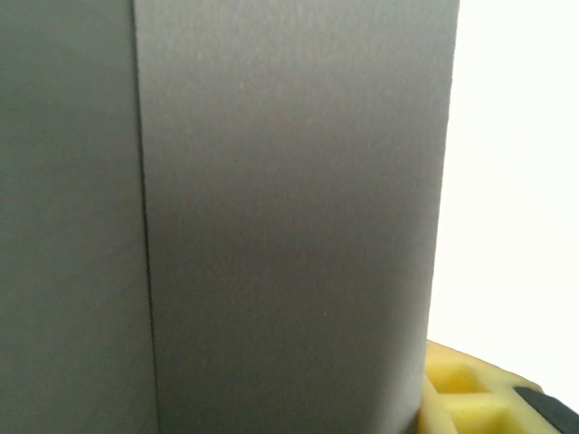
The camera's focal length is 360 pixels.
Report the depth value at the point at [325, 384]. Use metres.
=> 0.058 m or so.
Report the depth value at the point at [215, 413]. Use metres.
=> 0.060 m or so.
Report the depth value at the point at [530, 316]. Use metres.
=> 0.181 m or so.
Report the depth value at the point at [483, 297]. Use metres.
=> 0.192 m or so.
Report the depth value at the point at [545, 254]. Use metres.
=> 0.183 m or so.
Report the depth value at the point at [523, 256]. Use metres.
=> 0.187 m or so.
